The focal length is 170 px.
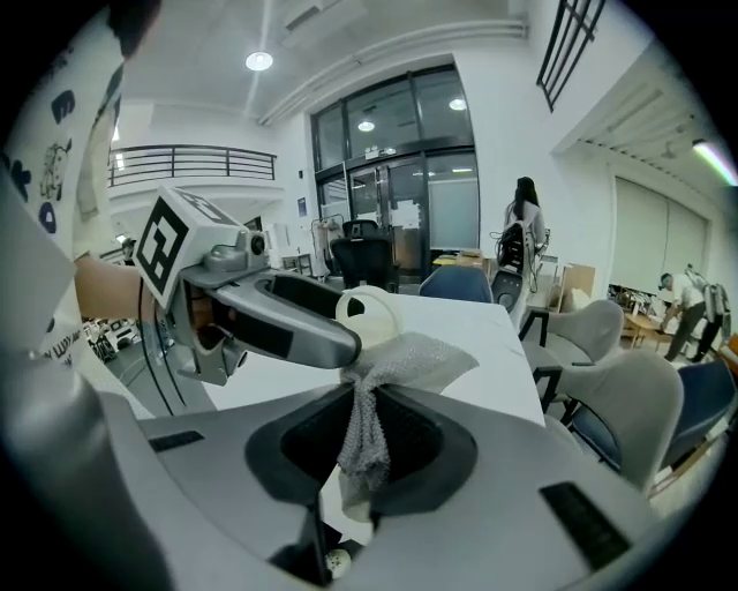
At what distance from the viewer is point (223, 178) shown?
2638 mm

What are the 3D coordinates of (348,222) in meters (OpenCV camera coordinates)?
(-0.131, -0.611, 1.311)

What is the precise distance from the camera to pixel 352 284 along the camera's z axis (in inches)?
61.65

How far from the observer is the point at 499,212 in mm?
2115

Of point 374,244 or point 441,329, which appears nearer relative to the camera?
point 441,329

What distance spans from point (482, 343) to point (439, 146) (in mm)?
3506

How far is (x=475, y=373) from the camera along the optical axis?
11.65 inches

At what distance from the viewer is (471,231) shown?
2672mm

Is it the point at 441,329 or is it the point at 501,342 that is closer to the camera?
the point at 501,342

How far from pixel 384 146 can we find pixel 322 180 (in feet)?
5.589

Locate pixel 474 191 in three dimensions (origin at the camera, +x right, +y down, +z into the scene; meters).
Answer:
(1.866, -1.843, 2.396)

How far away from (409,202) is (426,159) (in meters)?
0.853

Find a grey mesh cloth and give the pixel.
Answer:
[398, 364]

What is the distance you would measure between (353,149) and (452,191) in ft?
7.560

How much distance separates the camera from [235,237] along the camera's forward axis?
0.399 feet

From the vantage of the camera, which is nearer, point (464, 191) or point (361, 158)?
point (464, 191)

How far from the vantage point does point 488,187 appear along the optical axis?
2070mm

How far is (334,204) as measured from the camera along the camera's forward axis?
3825mm
